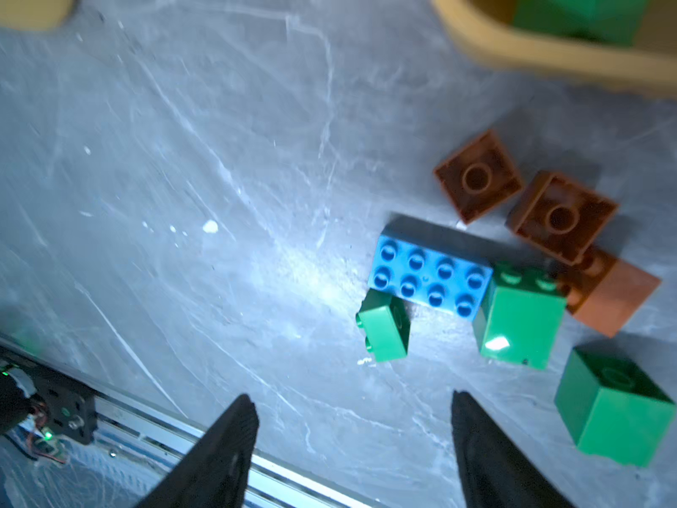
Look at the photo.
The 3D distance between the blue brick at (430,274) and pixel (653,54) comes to 5.3 in.
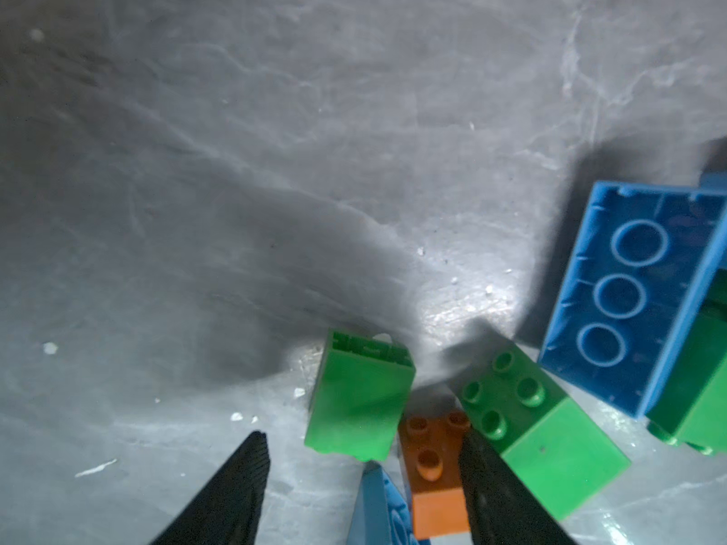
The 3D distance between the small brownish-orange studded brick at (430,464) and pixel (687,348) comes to 3.6 in.
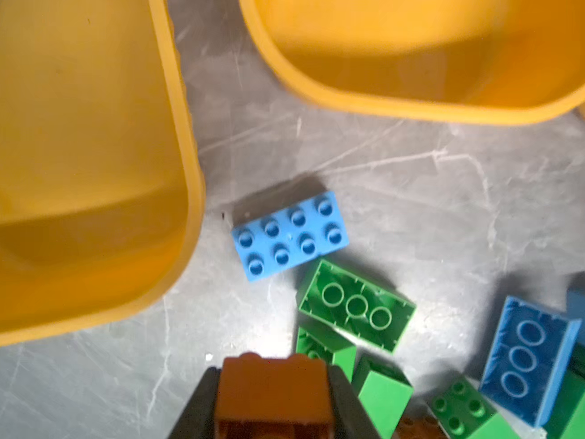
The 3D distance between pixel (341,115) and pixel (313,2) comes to 2.4 in.
